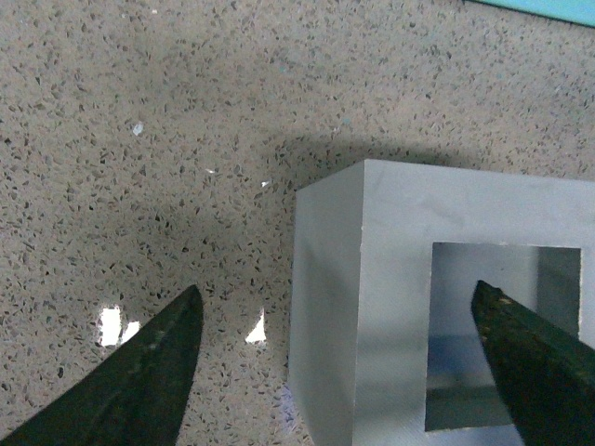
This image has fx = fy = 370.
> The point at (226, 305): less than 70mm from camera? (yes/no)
no
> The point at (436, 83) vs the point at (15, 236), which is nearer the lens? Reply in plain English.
Between the point at (436, 83) and the point at (15, 236), the one more in the foreground is the point at (15, 236).
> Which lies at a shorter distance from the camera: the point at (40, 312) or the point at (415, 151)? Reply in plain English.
Between the point at (40, 312) and the point at (415, 151), the one more in the foreground is the point at (40, 312).
